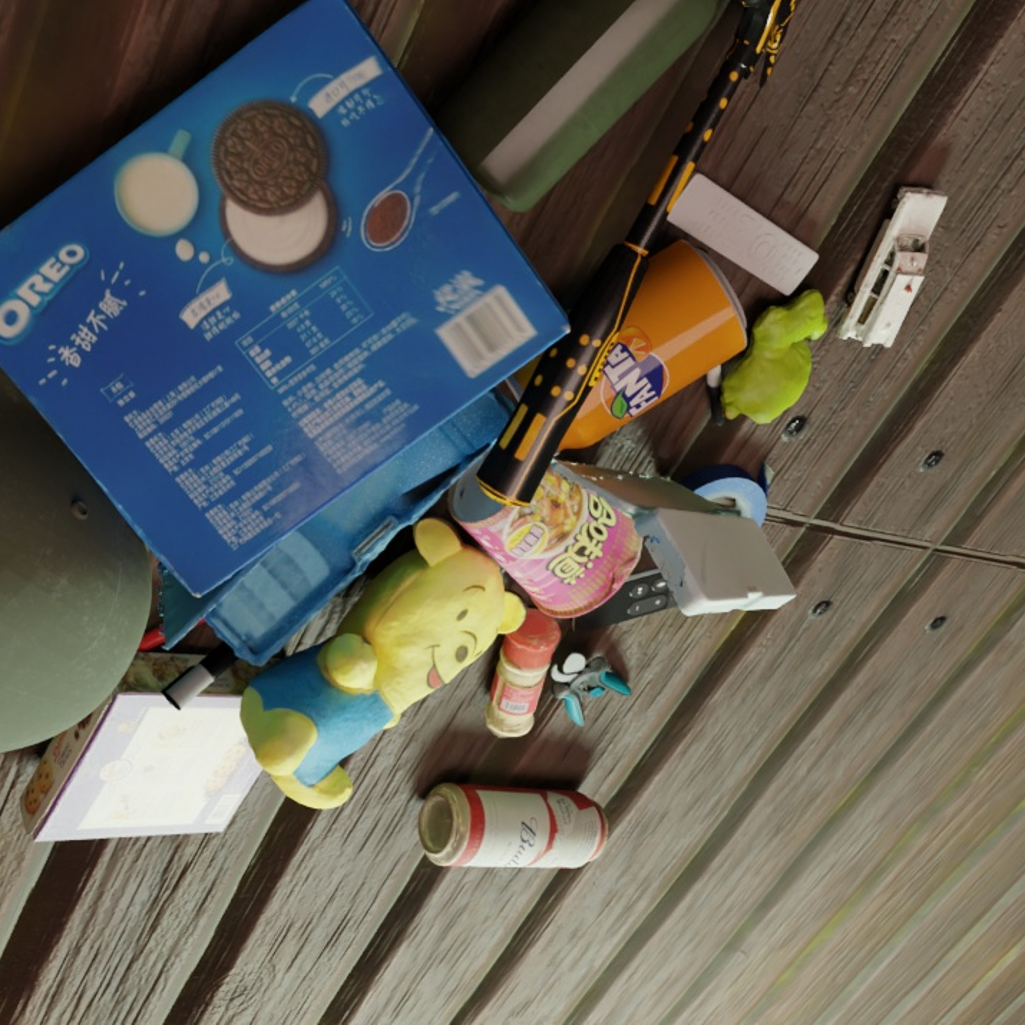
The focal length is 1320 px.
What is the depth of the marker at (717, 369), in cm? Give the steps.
Edges: (715, 265), (715, 422)
Real size across the line of sight ≈ 10.6 cm
Apparent size = 422 - 265 = 157 px
Depth = focal length · real size / apparent size = 1320 · 10.6 / 157 = 89.1 cm
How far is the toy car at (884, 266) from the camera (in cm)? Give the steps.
Edges: (934, 189), (858, 342)
Real size across the line of sight ≈ 11.6 cm
Apparent size = √((934 - 858)² + (342 - 189)²) = 171 px
Depth = focal length · real size / apparent size = 1320 · 11.6 / 171 = 89.5 cm
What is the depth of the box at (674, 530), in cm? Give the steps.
Edges: (554, 463), (793, 599)
Real size across the line of sight ≈ 17.9 cm
Apparent size = √((793 - 554)² + (599 - 463)²) = 275 px
Depth = focal length · real size / apparent size = 1320 · 17.9 / 275 = 85.9 cm
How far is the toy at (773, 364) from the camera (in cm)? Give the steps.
Edges: (813, 288), (739, 418)
Real size across the line of sight ≈ 10.3 cm
Apparent size = √((813 - 739)² + (418 - 288)²) = 150 px
Depth = focal length · real size / apparent size = 1320 · 10.3 / 150 = 90.6 cm
